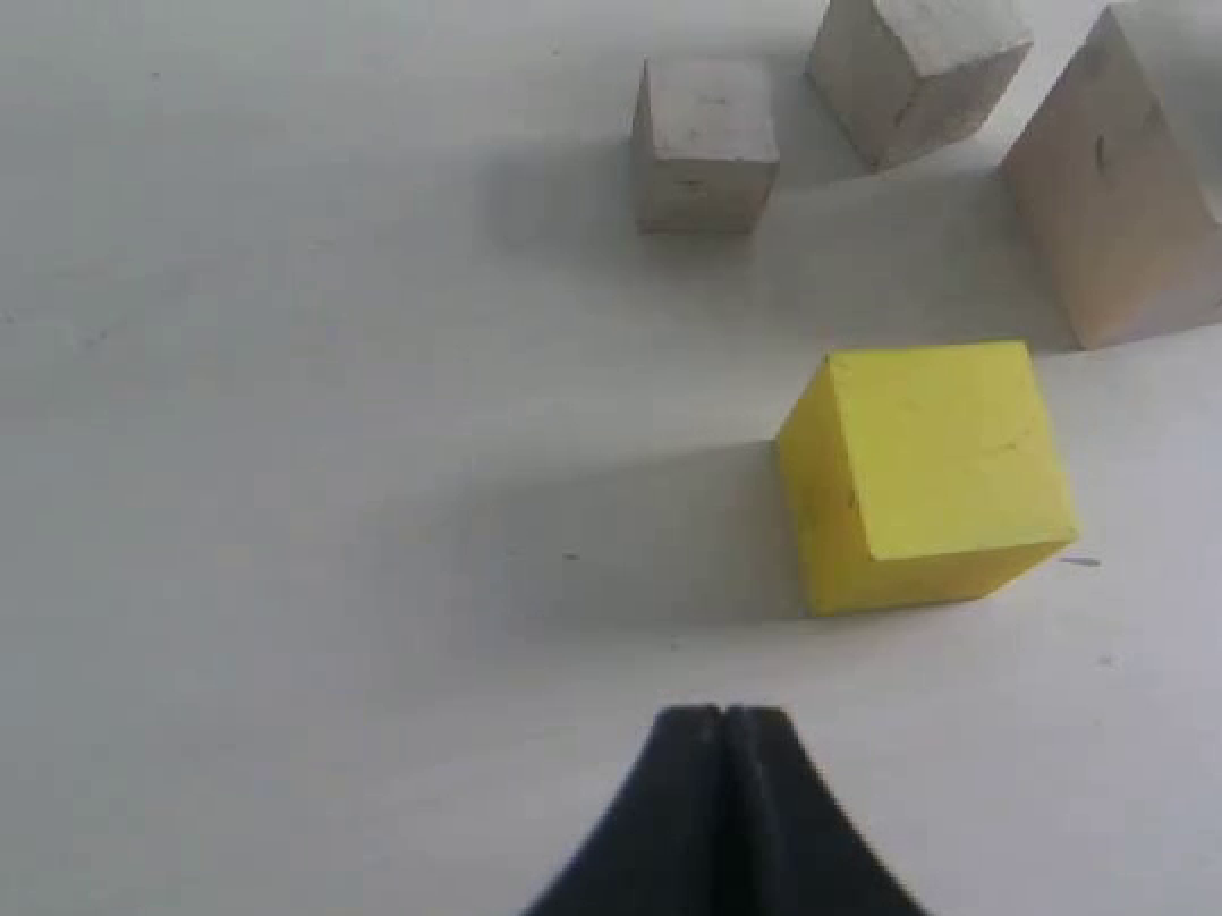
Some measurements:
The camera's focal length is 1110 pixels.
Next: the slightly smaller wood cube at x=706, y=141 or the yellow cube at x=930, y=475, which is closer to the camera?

the yellow cube

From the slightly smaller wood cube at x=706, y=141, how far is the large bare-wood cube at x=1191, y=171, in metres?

~0.142 metres

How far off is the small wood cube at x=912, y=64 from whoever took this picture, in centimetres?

~36.0 centimetres

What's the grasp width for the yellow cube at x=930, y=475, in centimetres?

~8.2 centimetres

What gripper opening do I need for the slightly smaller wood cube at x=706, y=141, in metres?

~0.044 metres

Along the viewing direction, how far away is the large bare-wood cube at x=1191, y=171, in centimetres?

~32.4 centimetres

